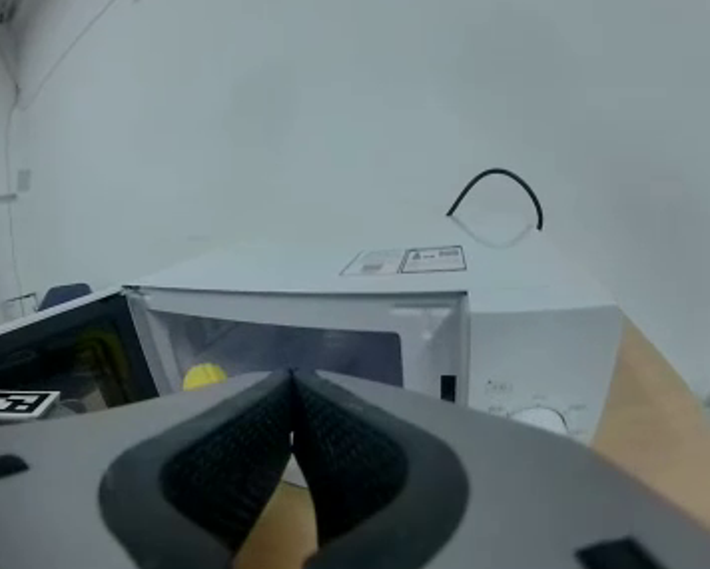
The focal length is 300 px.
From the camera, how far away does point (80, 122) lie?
876mm

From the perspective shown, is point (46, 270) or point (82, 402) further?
point (46, 270)

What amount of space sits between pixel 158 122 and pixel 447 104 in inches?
35.42

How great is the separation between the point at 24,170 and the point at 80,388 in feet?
7.228

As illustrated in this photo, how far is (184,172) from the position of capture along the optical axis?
80.1cm

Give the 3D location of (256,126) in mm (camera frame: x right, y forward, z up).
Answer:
(-256, 689, 414)

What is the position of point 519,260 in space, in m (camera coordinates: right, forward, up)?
(0.110, 0.195, 0.012)

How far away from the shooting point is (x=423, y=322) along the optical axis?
0.186 m

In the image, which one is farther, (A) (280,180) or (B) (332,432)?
(A) (280,180)

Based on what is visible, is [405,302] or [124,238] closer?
[405,302]

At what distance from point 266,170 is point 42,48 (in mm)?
1841

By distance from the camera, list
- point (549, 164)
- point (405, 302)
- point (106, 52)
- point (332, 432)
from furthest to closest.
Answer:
point (106, 52), point (549, 164), point (405, 302), point (332, 432)

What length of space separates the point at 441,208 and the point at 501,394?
558 millimetres

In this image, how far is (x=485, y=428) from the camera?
0.266 feet

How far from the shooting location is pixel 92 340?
23.4cm

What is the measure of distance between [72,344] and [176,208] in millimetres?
783

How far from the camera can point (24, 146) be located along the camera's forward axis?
42.87 inches

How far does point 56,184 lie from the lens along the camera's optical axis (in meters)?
1.052

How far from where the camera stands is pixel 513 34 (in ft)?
1.554

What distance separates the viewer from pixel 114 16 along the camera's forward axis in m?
0.653

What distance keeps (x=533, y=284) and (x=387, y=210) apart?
0.557m

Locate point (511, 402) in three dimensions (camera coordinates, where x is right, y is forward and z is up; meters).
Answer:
(0.081, 0.153, -0.063)

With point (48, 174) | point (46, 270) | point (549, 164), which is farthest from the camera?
point (46, 270)
